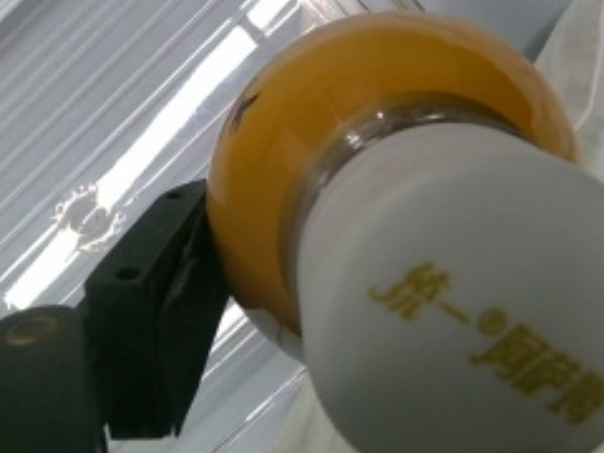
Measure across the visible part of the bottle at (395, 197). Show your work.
Real size ≈ 6.4 cm
Opposite edges: (285, 50), (586, 450)
Size in the image = √((586 - 285)² + (450 - 50)²) = 501 px
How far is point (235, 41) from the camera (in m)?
0.209
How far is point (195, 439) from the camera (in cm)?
23.2
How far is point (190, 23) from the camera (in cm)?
20.7
